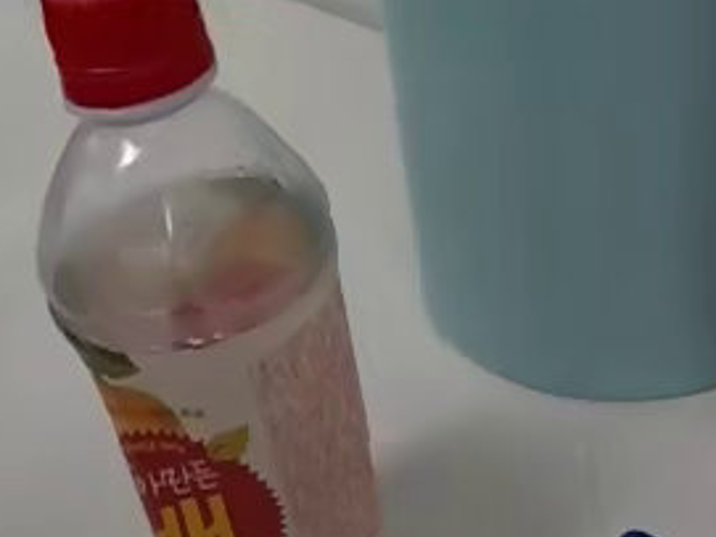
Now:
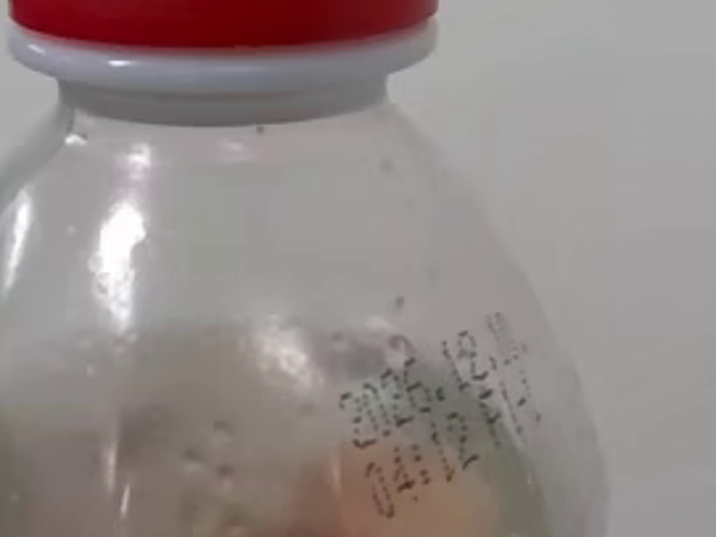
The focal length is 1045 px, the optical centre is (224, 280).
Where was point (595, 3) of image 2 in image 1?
out of view
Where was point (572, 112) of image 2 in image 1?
out of view
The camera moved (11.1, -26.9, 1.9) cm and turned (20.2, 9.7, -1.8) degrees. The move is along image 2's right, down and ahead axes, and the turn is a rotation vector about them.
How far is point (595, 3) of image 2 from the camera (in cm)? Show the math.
Match in image 1: out of view, so can't triangulate
Depth ≈ 21.3 cm
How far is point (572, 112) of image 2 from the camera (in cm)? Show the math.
Match in image 1: out of view, so can't triangulate
Depth ≈ 22.3 cm
